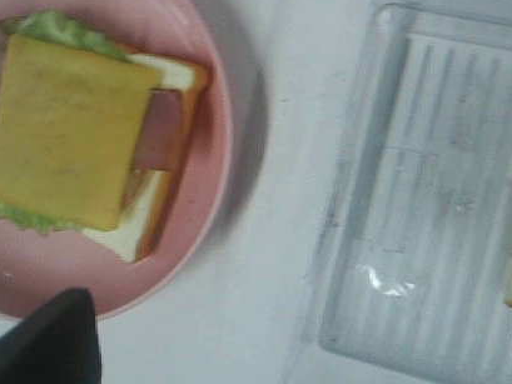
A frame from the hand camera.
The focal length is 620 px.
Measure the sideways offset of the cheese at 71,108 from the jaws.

10.9 cm left

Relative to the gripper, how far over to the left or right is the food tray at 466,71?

8.9 cm right

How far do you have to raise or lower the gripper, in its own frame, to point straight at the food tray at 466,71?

0.2 cm up

